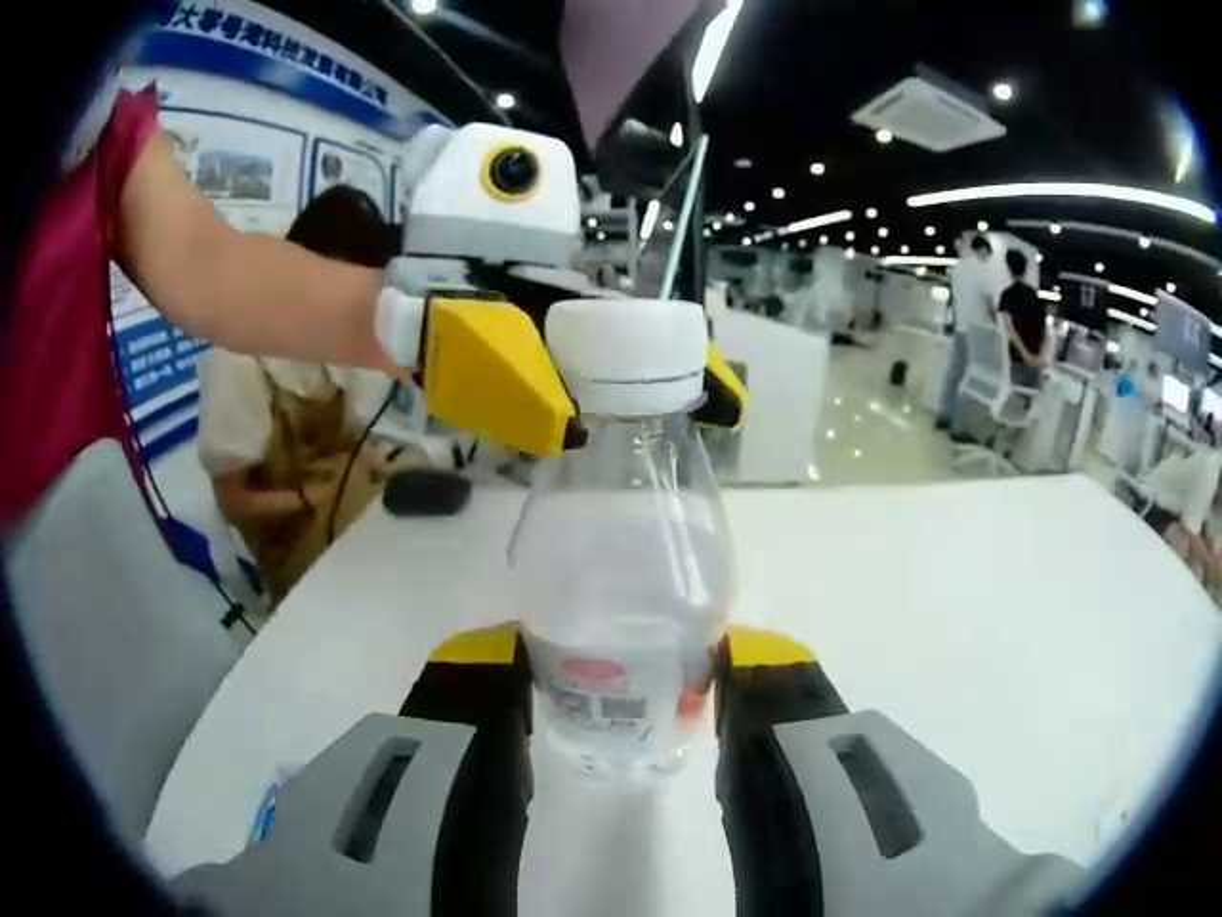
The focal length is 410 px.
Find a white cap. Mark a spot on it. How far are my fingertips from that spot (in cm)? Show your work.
Where the fingertips would meet: at (652, 616), depth ≈ 12.8 cm
White cap: at (631, 358), depth ≈ 7.2 cm
Forward = object depth - fingertip depth = 7.2 - 12.8 = -5.6 cm
Right of the fingertips ≈ -0.9 cm
Down from the fingertips ≈ -7.2 cm
Straight-line distance = sqrt(forward^2 + right^2 + down^2) = sqrt((-5.6)^2 + (-0.9)^2 + (-7.2)^2) = 9.2 cm
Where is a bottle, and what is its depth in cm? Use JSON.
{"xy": [621, 558], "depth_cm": 8.0}
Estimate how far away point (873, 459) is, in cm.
240.7
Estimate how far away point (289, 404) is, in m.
0.528
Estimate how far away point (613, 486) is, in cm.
8.0
